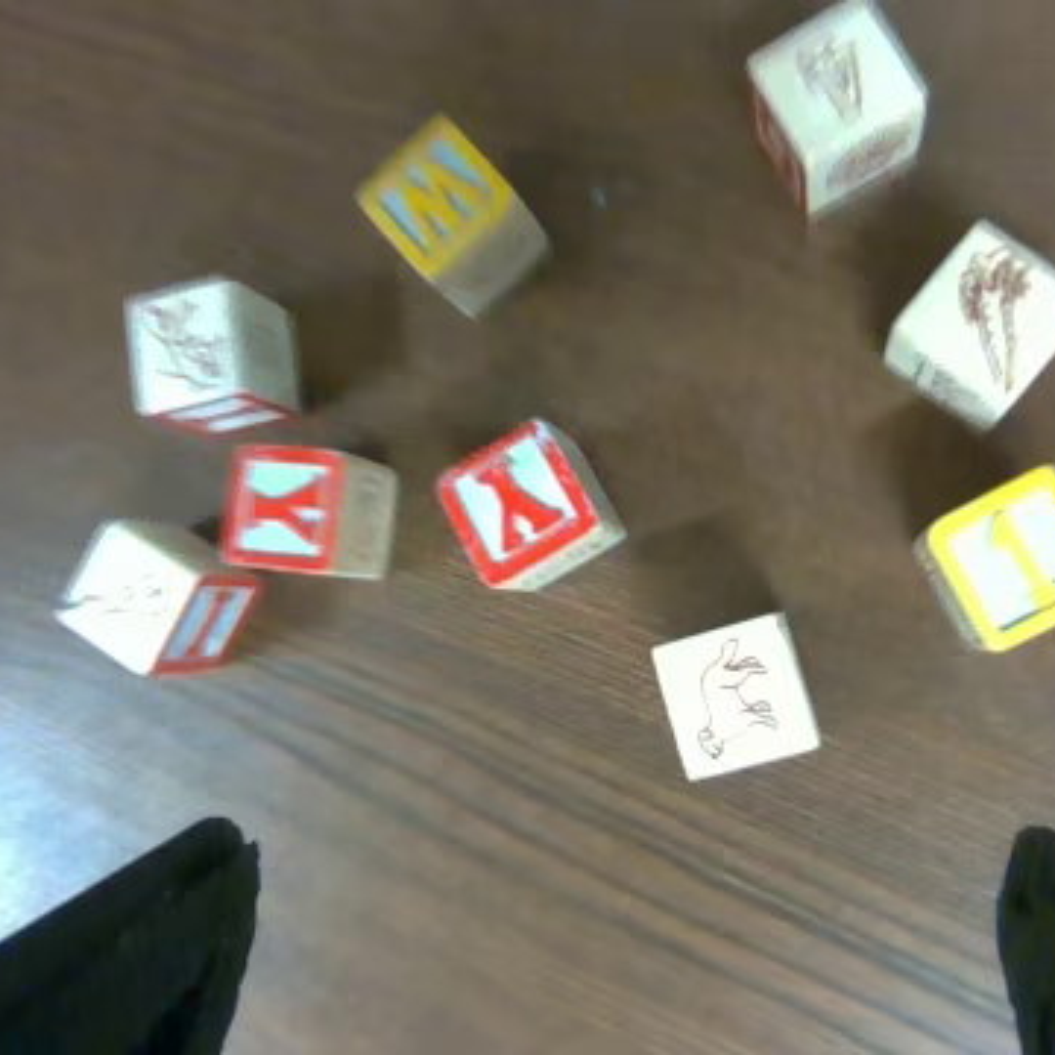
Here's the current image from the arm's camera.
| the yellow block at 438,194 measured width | 3 centimetres |
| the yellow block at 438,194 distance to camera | 23 centimetres |
